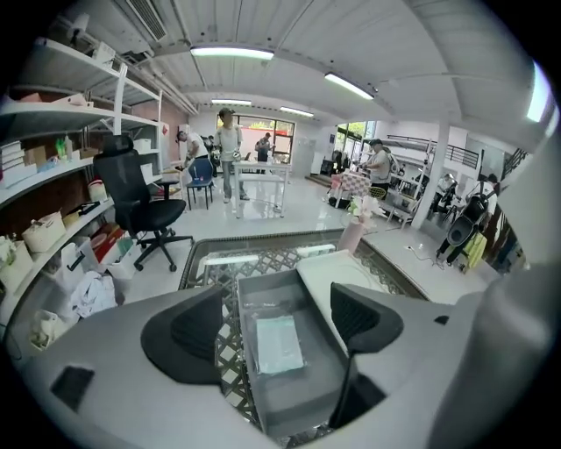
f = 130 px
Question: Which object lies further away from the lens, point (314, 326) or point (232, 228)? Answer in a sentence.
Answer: Measured from the camera, the farther of point (314, 326) and point (232, 228) is point (232, 228).

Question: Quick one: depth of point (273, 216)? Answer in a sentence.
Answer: In camera coordinates, point (273, 216) has a depth of 7.0 ft.

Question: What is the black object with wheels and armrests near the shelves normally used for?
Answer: Sitting on

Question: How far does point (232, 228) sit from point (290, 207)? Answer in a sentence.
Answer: The segment joining point (290, 207) and point (232, 228) has a length of 4.2 ft.

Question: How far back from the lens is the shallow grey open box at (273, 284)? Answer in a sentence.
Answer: By my estimate, the shallow grey open box at (273, 284) is 0.9 ft from the camera.

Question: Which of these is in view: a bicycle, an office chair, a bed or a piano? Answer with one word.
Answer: Chair

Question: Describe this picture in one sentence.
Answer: A fisheye view from above a gripper shows an open grey box holding a pale packet, in a bright white workshop with shelves, chairs and several people in the background.

